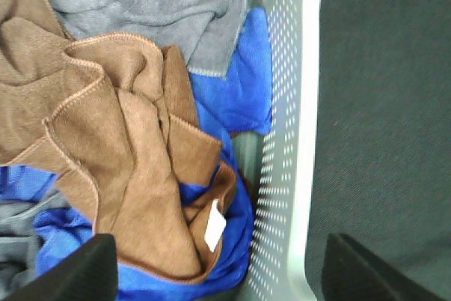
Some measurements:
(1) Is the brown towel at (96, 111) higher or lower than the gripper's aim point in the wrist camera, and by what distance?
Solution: Up 14 mm
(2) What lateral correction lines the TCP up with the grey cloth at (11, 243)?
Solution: Left 173 mm
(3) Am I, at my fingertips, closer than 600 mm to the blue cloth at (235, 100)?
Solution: Yes
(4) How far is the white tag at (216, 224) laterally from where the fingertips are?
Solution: Left 1 mm
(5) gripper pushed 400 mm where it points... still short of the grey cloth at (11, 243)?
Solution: No
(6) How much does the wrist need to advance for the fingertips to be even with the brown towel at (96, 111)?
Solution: 153 mm
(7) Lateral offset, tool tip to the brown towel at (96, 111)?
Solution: Left 84 mm
